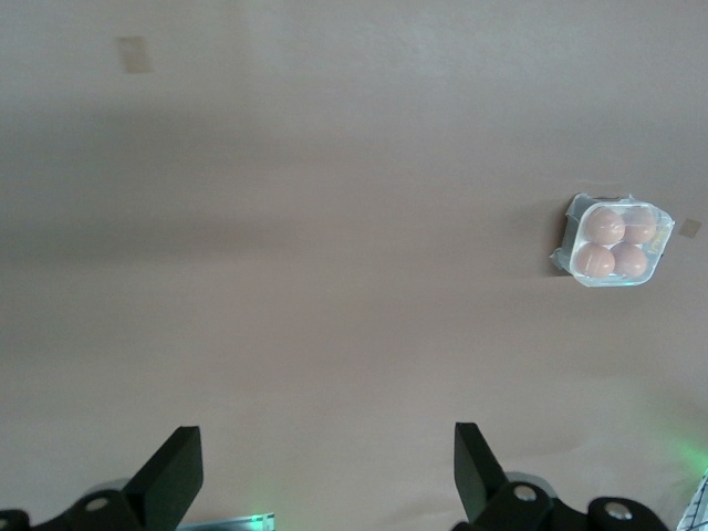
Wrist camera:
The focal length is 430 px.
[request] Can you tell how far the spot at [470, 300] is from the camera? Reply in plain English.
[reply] 22.1 in.
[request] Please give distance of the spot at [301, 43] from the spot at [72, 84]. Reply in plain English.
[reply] Roughly 8.4 in in a straight line.
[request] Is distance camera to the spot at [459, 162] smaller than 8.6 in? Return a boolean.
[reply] False
